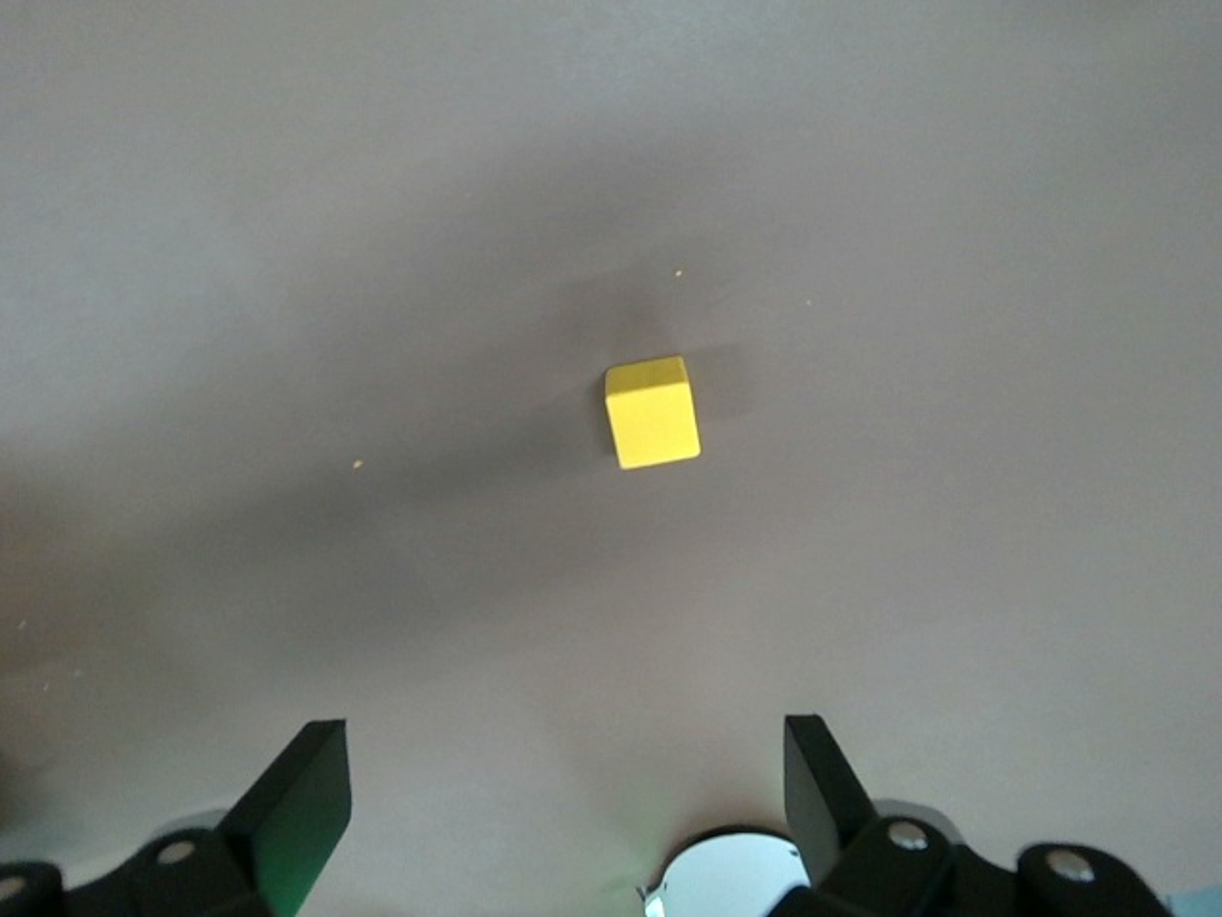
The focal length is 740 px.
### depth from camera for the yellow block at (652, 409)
43.2 cm

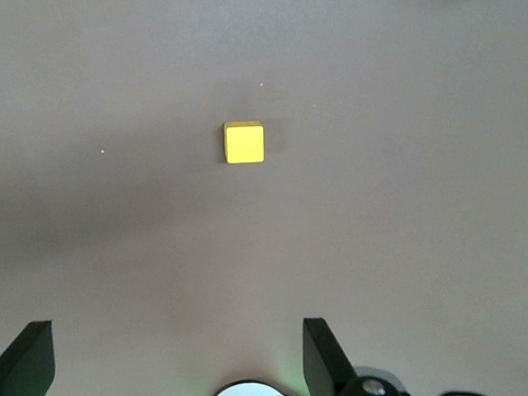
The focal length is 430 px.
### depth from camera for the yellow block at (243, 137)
56.6 cm

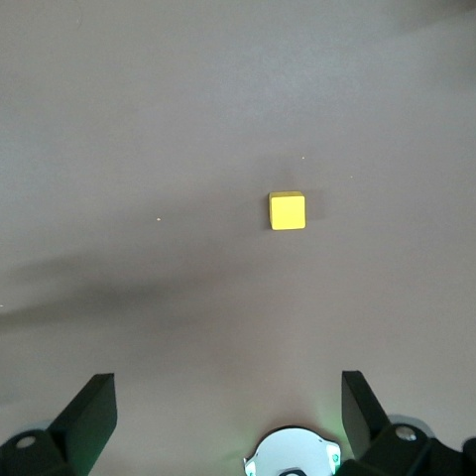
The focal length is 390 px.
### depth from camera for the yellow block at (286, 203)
56.3 cm

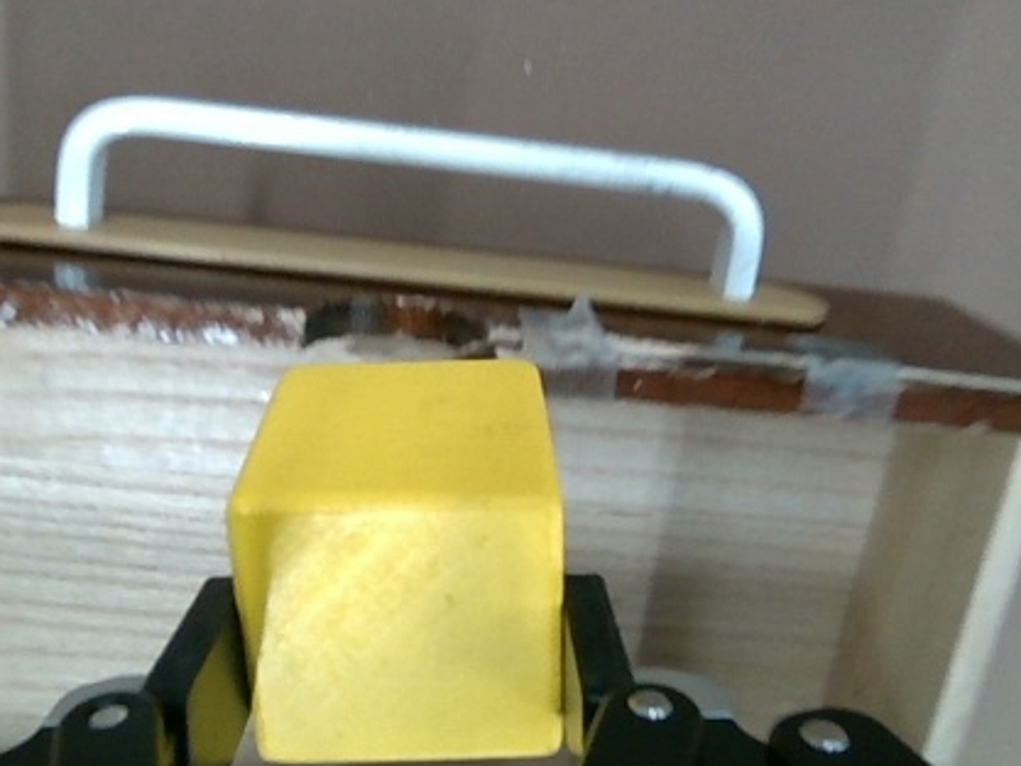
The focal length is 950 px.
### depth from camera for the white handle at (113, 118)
20.9 cm

